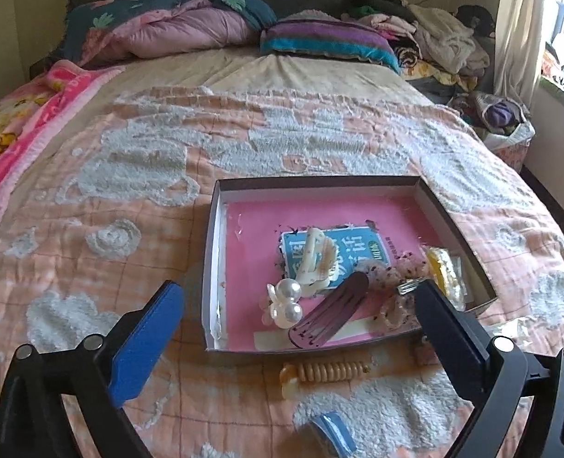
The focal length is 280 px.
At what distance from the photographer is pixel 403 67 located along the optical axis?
132.0 centimetres

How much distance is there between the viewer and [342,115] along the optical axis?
24.38 inches

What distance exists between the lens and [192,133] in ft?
1.632

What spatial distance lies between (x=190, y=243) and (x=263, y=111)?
1.245 feet

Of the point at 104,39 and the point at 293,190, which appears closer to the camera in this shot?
the point at 293,190

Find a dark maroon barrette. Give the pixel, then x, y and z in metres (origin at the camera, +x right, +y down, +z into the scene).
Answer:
(329, 316), at (0.045, 0.085, 0.265)

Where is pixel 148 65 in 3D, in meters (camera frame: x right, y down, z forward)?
(-0.546, -0.640, 0.913)

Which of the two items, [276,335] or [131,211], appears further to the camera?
[131,211]

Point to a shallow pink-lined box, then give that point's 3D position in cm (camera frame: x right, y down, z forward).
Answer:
(211,263), at (-7.3, 3.6, 28.7)

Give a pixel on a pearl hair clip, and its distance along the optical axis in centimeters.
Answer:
[284, 302], 25.0 centimeters

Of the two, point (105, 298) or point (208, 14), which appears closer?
point (105, 298)

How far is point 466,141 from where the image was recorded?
58.9cm

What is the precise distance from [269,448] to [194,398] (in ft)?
0.253

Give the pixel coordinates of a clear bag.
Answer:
(442, 270)

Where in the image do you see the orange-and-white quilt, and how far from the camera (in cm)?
[122,171], 41.5 cm

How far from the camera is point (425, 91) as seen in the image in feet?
4.620

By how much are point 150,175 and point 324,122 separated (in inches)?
14.76

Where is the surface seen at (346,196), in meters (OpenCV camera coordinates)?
(0.091, -0.045, 0.397)

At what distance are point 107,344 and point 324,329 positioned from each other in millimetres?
214

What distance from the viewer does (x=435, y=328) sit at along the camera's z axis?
0.289ft

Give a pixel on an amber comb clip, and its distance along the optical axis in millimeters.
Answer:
(324, 371), 222 millimeters

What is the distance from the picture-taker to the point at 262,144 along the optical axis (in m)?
0.480

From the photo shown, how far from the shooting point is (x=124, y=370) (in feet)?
0.217
